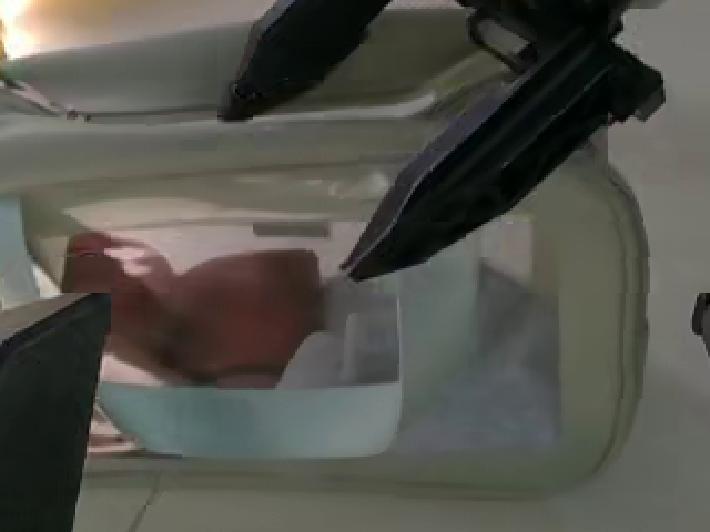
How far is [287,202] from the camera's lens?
251mm

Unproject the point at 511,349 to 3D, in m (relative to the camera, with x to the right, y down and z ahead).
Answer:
(0.054, 0.029, 0.308)

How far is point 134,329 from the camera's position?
302 mm

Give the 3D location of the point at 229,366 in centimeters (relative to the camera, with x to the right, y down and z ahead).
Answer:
(-4.3, 3.5, 30.0)

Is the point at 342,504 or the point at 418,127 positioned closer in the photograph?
the point at 418,127

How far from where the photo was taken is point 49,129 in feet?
0.866

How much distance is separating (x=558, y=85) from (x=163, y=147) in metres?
0.112

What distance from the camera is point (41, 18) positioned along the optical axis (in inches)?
26.37

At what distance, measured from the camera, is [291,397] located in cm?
29.0

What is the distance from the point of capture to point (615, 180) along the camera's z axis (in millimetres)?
235

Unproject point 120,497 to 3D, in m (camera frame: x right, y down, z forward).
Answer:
(-0.094, 0.094, 0.348)

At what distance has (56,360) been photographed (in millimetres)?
81

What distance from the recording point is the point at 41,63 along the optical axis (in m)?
0.298

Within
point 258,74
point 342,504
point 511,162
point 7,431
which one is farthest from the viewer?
point 342,504

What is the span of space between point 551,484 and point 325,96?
0.159 meters

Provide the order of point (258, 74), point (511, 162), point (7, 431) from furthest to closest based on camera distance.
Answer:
point (258, 74) > point (511, 162) > point (7, 431)

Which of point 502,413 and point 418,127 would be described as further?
point 502,413

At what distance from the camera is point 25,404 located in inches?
2.92

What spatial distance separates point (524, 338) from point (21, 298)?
0.561 ft

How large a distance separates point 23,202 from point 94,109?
44 mm

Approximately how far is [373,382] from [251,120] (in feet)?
0.319

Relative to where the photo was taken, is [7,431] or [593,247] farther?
[593,247]

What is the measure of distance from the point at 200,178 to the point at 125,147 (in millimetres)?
25
